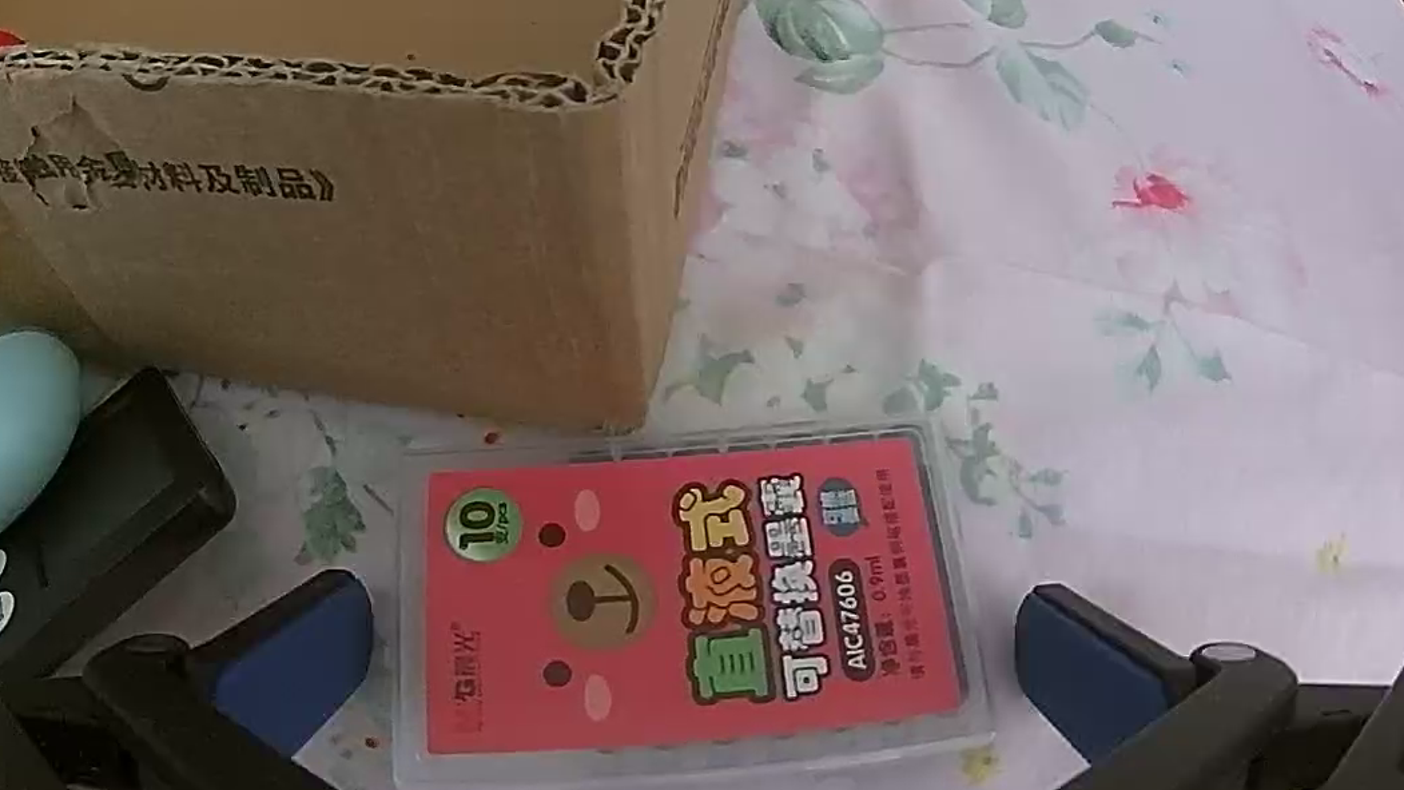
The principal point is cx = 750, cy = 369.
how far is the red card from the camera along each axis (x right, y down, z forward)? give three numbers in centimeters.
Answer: (-0.1, 3.5, 14.2)
